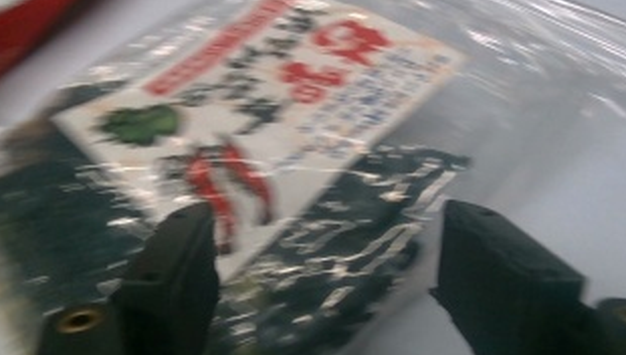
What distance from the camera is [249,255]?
13.3 cm

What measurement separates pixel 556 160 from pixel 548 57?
0.058 metres

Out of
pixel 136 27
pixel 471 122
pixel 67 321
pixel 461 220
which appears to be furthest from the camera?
pixel 136 27

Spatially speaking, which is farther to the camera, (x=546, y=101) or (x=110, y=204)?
(x=546, y=101)

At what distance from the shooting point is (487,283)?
79mm

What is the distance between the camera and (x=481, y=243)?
8.2cm

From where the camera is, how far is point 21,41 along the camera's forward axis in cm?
25.1

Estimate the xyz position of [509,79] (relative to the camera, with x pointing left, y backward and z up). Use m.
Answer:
(-0.085, -0.197, 0.042)

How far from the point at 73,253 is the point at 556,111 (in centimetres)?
19.0

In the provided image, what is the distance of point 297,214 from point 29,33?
0.725 feet

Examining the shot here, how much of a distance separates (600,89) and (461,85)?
55 millimetres

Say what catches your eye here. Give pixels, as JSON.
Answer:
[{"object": "bag", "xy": [267, 180]}]

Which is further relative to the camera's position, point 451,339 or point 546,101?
point 546,101

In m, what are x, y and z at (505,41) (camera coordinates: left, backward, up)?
(-0.089, -0.211, 0.063)

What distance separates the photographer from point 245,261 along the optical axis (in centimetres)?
13.1

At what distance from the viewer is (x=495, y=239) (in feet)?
0.265

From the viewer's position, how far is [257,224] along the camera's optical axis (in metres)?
0.139

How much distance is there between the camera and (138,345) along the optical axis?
0.068m
